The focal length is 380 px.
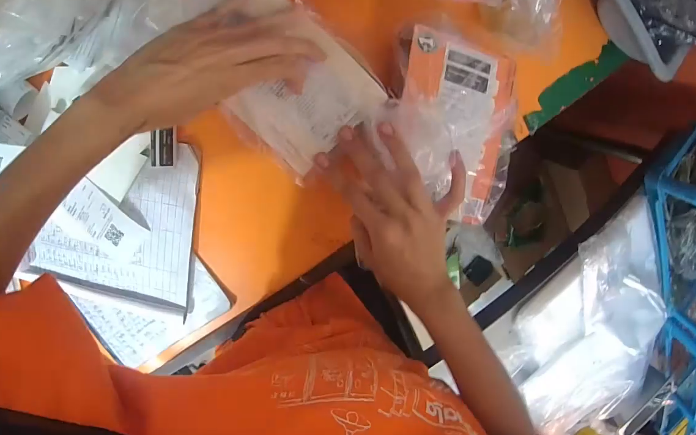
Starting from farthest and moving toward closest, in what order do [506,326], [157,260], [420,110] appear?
[506,326], [157,260], [420,110]

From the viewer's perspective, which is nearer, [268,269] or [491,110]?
[491,110]

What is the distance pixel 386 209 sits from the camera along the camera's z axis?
316 mm

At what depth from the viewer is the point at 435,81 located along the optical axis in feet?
1.036

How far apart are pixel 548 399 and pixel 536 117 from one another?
1.479 feet

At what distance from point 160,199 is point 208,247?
0.080 metres

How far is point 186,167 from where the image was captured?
376 millimetres

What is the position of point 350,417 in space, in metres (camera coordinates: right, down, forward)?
(0.005, 0.127, 0.217)

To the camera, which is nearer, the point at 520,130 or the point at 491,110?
the point at 491,110

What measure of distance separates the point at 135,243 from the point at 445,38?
0.396 m

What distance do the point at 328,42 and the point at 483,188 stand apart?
0.197 metres

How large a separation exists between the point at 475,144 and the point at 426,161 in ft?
0.225

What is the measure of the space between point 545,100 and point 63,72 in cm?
57.5

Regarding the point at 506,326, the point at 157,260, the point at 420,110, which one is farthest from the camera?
the point at 506,326

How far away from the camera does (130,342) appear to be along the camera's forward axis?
424 mm

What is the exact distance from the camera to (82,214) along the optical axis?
364mm

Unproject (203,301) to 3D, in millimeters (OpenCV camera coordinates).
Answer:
(-172, 101, 422)

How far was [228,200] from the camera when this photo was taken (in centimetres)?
40.1

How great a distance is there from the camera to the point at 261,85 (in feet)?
1.007

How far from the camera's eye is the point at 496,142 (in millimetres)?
344

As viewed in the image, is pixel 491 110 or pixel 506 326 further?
pixel 506 326

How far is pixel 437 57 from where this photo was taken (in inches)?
12.30

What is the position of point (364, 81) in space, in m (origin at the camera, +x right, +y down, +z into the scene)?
(0.017, -0.118, 0.314)
